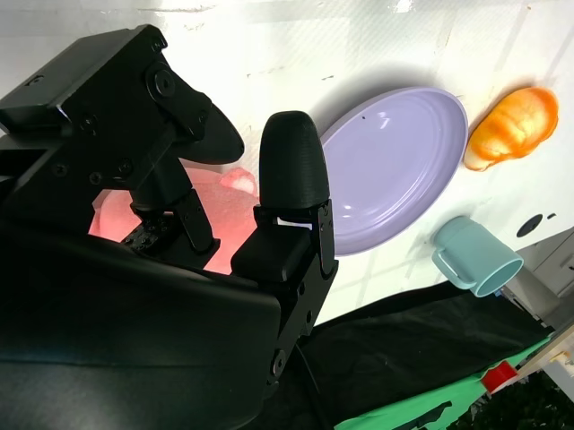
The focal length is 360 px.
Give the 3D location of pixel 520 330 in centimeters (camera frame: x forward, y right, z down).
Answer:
(99.3, 65.7, 32.0)

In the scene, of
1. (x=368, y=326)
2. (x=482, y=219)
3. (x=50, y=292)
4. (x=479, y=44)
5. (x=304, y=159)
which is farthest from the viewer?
(x=368, y=326)

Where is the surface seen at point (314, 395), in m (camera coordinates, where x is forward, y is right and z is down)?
(0.761, 0.054, 0.385)

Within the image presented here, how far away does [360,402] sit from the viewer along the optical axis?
2.569ft

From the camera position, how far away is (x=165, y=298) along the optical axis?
69mm

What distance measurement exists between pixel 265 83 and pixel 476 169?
11.48 inches

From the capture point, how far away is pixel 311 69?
263 millimetres

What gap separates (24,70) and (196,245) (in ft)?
0.502

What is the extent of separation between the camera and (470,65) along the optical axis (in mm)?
328

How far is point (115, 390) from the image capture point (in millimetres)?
62

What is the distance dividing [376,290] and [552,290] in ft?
6.034

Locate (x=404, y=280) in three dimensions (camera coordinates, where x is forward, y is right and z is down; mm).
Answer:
(578, 187, 104)

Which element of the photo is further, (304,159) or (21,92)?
(304,159)

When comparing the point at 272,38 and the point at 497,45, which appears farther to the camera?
the point at 497,45

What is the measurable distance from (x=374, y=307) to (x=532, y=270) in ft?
5.029

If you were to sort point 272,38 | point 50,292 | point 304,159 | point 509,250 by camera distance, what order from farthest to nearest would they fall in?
point 509,250
point 272,38
point 304,159
point 50,292

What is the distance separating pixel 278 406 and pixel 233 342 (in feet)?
2.545

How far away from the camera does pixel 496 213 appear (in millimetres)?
562

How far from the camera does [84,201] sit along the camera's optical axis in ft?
0.232

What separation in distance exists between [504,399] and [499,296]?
396.5 cm

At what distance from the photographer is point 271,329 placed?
8.8 cm

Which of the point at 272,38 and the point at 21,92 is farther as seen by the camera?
the point at 272,38

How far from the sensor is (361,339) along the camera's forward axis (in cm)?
86.5
